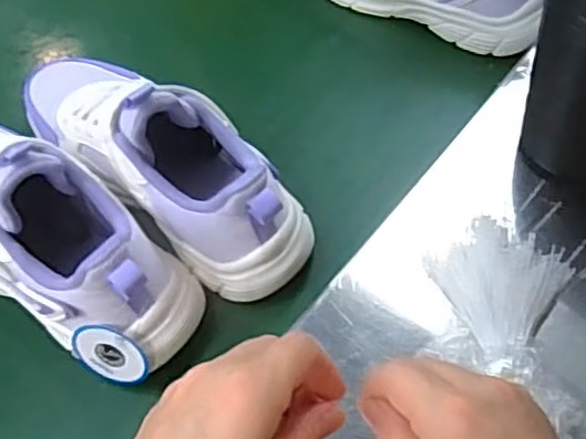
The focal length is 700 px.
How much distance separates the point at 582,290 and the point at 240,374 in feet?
0.84

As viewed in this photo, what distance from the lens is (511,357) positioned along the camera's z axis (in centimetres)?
39.8

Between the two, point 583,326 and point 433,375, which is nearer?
point 433,375

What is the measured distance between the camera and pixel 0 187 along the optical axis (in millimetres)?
411

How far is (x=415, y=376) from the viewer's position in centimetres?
29.8

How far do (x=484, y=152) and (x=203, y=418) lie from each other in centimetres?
31.6

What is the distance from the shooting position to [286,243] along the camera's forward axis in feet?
1.53

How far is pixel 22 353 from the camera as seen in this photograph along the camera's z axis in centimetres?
49.4

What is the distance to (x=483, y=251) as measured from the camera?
44.5 cm

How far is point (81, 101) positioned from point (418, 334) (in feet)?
0.93

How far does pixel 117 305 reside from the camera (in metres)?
0.42

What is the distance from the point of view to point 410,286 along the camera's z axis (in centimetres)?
45.1

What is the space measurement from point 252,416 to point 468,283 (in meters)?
0.21

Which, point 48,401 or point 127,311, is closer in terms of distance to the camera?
point 127,311

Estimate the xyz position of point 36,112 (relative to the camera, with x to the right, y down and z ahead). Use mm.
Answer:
(-187, -80, 542)

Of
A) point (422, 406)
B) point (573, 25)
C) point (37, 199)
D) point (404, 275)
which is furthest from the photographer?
point (37, 199)

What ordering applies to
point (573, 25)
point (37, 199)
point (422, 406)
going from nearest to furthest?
1. point (422, 406)
2. point (573, 25)
3. point (37, 199)

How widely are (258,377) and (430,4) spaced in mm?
400

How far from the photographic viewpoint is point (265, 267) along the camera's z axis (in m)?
0.47

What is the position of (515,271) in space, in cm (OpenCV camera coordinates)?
(14.0, 3.3, 42.9)

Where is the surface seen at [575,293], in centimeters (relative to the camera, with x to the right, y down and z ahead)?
(18.0, 4.7, 43.4)

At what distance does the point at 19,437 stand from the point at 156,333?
11.2 centimetres

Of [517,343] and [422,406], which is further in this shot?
[517,343]
